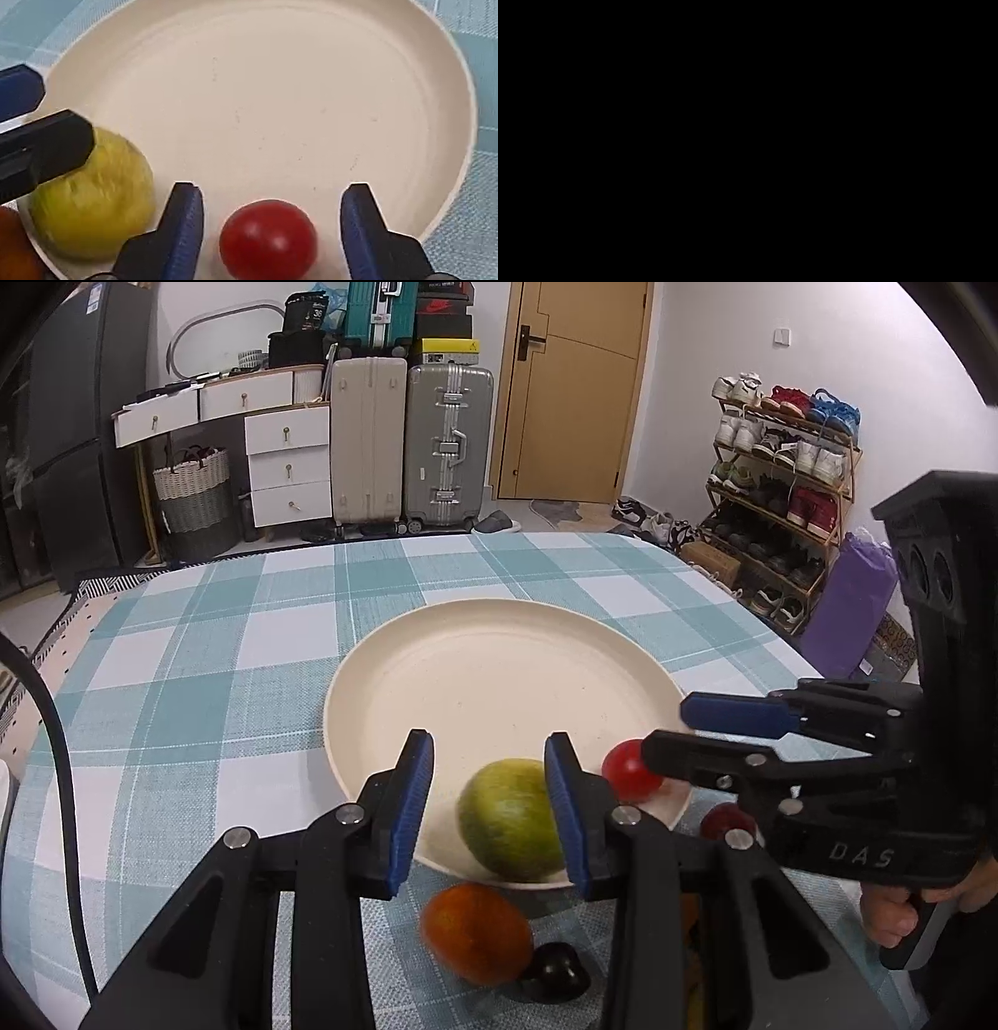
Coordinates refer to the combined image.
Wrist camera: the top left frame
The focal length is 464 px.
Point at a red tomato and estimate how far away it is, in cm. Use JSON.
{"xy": [268, 243], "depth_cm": 13.4}
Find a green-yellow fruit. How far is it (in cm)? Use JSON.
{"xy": [95, 206], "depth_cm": 13.8}
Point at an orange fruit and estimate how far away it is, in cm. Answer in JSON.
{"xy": [1, 263], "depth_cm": 13.9}
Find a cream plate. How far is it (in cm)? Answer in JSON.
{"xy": [273, 47], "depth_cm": 23.8}
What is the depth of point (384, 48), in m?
0.219
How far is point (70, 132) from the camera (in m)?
0.134
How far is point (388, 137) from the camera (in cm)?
18.8
